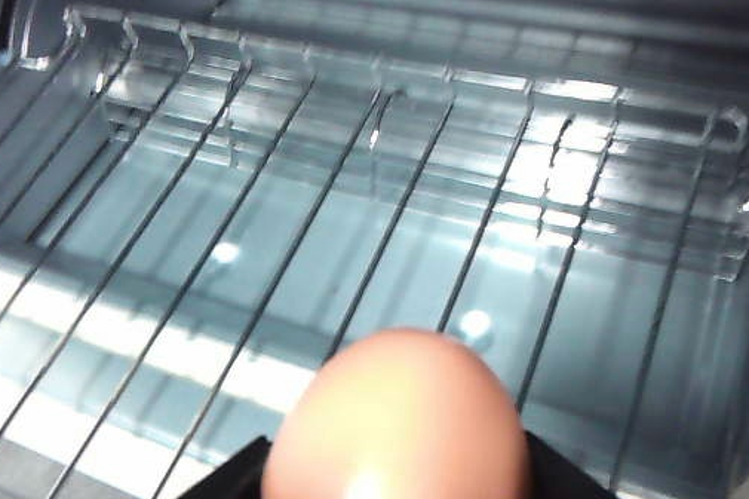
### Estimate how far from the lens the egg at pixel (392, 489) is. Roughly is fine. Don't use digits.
Nine centimetres

